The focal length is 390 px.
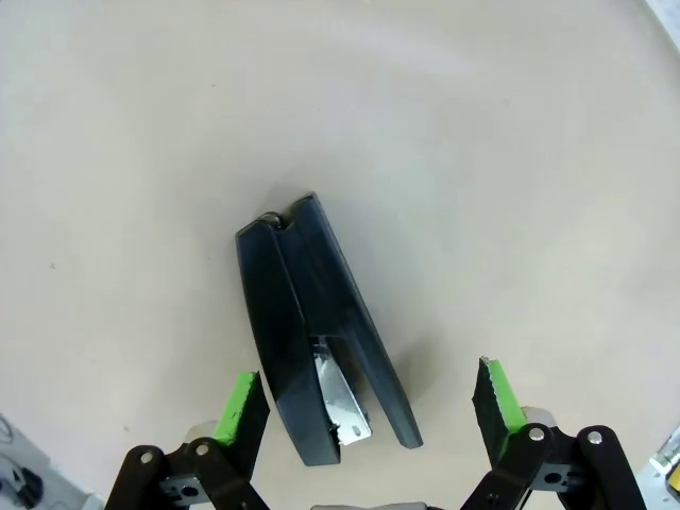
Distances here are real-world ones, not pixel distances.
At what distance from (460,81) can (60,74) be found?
0.190 metres

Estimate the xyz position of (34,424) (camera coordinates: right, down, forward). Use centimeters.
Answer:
(-18.9, 10.1, 17.0)

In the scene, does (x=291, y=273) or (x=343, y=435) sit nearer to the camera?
(x=291, y=273)

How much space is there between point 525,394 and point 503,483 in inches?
5.33

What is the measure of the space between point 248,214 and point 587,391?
0.223 meters

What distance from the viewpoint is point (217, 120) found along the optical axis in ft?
0.490

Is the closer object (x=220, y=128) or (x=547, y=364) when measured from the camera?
(x=220, y=128)

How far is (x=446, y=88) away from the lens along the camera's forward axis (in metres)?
0.155

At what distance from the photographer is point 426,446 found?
194mm

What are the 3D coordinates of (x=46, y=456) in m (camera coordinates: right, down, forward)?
(-0.191, 0.127, 0.175)

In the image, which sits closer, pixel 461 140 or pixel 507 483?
pixel 507 483

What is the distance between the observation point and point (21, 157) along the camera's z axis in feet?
0.461

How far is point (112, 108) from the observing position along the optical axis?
0.468ft

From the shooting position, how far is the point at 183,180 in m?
0.153

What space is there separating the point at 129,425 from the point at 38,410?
0.066m

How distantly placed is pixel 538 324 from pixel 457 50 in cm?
14.3

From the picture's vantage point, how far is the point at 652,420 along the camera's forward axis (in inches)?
8.62

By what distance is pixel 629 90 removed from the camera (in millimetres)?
163

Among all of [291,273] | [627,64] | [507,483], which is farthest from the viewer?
[627,64]

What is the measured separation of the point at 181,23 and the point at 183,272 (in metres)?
0.112

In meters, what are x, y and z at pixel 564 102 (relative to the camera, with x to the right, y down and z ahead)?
(0.114, -0.080, 0.161)

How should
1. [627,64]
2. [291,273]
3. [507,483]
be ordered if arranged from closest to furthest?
[507,483] < [291,273] < [627,64]

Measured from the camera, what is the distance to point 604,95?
16.2 centimetres
